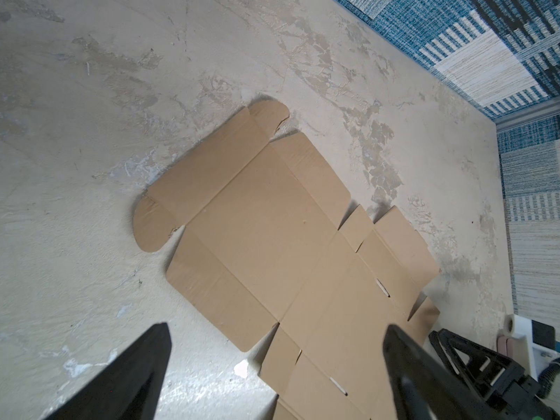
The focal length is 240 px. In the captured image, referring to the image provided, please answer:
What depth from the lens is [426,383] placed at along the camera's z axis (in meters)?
0.071

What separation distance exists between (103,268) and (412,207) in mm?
458

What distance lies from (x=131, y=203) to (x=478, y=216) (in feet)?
2.255

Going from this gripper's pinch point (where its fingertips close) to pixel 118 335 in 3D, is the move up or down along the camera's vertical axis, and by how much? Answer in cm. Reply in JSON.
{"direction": "down", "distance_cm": 5.4}

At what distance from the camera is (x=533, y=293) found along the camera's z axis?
2.041 ft

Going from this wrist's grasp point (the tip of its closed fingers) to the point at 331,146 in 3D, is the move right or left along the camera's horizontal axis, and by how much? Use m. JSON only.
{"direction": "right", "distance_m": 0.078}

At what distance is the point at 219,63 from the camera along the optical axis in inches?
11.00

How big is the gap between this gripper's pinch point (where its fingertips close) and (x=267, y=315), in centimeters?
18.7

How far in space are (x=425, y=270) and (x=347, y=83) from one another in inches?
13.20

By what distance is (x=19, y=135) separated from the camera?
187 millimetres

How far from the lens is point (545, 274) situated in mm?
609

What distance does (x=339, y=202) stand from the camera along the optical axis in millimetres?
344

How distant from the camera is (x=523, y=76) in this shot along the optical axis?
21.95 inches

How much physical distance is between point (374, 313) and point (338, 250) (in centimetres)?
10.8

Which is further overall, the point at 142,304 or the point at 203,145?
the point at 203,145

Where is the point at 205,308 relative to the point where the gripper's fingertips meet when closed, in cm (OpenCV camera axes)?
(-7.5, 4.6, 14.4)

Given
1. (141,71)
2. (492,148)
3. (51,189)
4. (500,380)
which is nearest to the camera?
(51,189)

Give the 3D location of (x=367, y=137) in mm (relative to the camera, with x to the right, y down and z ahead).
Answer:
(146, -115, 393)

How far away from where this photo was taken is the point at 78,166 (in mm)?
203

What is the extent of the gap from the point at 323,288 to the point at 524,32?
616 mm

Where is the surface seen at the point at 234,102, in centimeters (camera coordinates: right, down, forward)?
(-5.6, -12.3, 28.3)

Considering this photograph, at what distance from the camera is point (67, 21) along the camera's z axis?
21.1 centimetres

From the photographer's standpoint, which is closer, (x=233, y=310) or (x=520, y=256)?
(x=233, y=310)

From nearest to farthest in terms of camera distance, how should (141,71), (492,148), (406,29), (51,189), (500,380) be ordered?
(51,189) → (141,71) → (500,380) → (406,29) → (492,148)

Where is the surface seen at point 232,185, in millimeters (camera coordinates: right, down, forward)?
(-56, -27, 269)

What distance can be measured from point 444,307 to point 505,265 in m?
0.295
